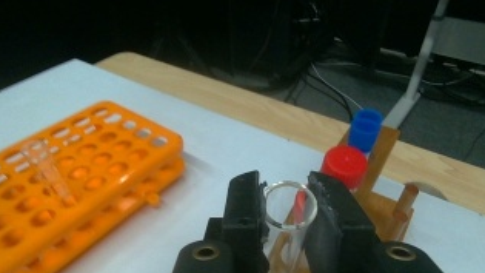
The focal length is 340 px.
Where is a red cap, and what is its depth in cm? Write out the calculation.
Location: (345, 164)
Edge pixels: (325, 155), (362, 173)
Span in the image = √((362 − 325)² + (173 − 155)²) = 41 px
True span ≈ 1.9 cm
Distance = focal length × true span / span in the image = 340 × 1.9 / 41 = 15.8 cm
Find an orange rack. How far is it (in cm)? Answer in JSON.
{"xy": [19, 213], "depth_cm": 24.5}
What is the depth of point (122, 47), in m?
1.427
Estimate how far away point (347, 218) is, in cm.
7.6
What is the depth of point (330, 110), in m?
1.573
